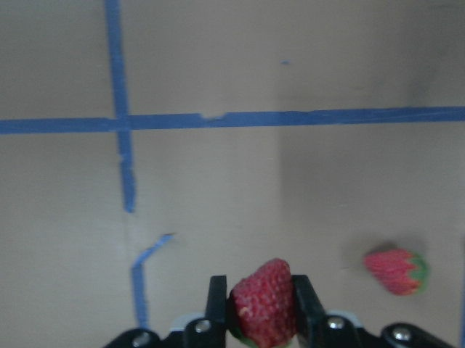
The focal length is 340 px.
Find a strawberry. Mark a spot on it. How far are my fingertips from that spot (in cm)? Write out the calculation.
Where the fingertips would meet: pixel (259, 296), depth ≈ 16.0 cm
Strawberry: pixel (262, 297), depth ≈ 13.2 cm
Forward = object depth − fingertip depth = 13.2 − 16.0 = -2.8 cm
Right of the fingertips ≈ -0.1 cm
Down from the fingertips ≈ -1.0 cm
Distance = √(forward² + right² + down²) = √((-2.8)² + (-0.1)² + (-1.0)²) = 3.0 cm
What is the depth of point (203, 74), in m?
0.224
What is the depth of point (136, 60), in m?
0.224
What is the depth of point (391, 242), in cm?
24.0
